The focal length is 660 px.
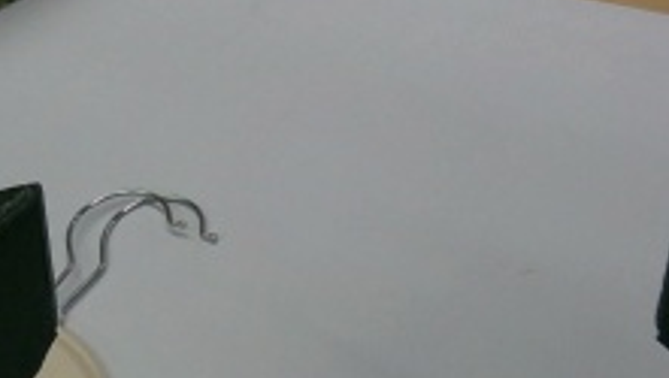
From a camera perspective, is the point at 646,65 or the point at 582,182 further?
the point at 646,65

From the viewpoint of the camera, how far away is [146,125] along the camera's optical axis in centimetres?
35.2

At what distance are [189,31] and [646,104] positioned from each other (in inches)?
10.68

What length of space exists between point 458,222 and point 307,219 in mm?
66

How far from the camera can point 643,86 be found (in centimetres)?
34.4

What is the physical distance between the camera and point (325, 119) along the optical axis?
344mm

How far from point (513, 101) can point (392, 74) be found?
0.068 meters

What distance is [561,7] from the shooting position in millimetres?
406

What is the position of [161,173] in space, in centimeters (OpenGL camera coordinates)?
(-8.6, 0.8, -32.2)

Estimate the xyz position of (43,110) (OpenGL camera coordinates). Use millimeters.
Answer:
(-168, 45, -368)

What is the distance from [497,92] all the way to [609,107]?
0.055 metres

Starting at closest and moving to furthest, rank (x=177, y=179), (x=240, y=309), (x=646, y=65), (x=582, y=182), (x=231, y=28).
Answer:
(x=240, y=309), (x=582, y=182), (x=177, y=179), (x=646, y=65), (x=231, y=28)

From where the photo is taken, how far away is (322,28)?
0.411 metres

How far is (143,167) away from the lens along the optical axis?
1.069ft

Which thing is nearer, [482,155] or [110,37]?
[482,155]

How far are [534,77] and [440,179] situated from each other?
96mm

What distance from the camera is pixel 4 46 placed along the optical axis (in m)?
0.424

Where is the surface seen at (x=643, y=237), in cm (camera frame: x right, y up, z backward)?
(12.4, -1.9, -27.3)

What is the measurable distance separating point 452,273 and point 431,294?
0.53 inches

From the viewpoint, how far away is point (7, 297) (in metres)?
0.077

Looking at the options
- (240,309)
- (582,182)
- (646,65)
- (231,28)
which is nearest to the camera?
(240,309)

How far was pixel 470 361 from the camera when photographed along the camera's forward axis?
23.8 cm
